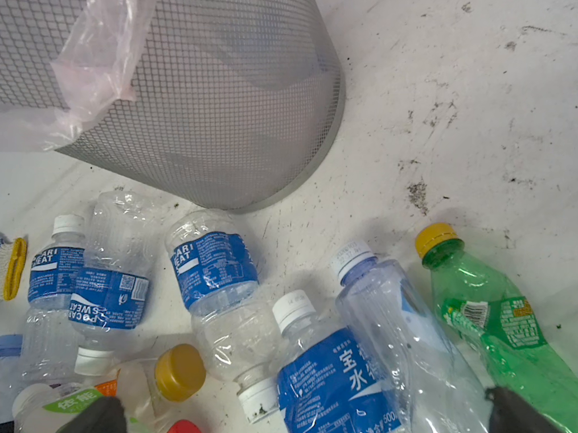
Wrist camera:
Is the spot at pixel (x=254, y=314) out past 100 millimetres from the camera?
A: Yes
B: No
A
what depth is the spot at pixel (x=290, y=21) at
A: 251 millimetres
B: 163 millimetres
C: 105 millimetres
A
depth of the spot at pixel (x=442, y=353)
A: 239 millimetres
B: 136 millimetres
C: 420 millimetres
A
